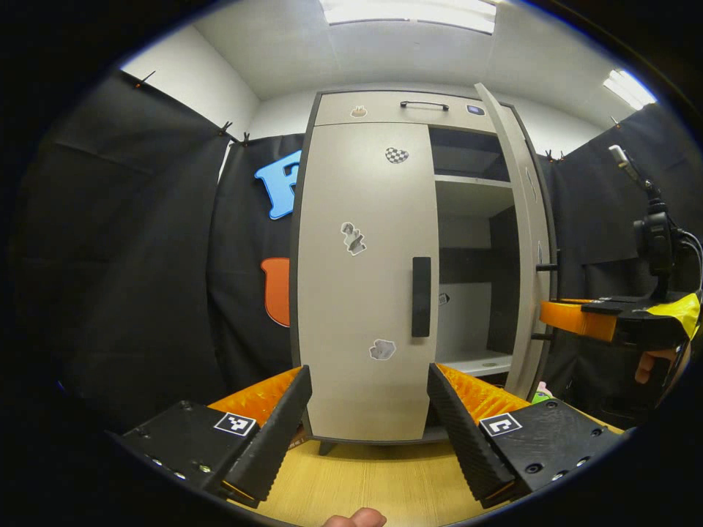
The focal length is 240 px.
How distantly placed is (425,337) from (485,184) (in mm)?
354

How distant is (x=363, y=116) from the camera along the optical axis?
1.372ft

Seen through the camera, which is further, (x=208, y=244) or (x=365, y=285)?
(x=208, y=244)

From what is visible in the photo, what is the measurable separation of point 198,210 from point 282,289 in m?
0.501

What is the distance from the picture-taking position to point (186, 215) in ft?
2.322

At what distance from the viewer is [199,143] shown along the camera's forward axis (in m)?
0.693

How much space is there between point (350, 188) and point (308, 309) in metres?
0.254

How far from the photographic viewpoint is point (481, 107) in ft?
1.289

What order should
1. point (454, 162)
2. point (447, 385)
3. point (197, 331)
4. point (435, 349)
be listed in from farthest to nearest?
point (197, 331)
point (454, 162)
point (435, 349)
point (447, 385)

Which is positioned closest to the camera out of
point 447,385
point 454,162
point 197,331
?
point 447,385

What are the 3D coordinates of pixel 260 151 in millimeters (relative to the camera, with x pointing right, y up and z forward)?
(-445, 597, 932)

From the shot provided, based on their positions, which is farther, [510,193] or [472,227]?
[472,227]

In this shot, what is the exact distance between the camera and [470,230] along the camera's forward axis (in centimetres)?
65.3

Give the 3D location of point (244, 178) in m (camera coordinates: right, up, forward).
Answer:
(-0.487, 0.427, 0.915)

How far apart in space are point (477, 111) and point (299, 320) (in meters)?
0.663

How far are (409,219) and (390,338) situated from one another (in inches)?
9.28

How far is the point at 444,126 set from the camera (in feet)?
1.326

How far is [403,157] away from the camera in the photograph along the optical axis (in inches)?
15.71

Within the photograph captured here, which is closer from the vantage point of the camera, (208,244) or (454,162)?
(454,162)

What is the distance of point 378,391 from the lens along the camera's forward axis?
1.219 ft

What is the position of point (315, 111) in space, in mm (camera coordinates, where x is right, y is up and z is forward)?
(-96, 398, 432)

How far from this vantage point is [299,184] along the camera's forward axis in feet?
1.349

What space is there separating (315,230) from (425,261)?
0.195 meters
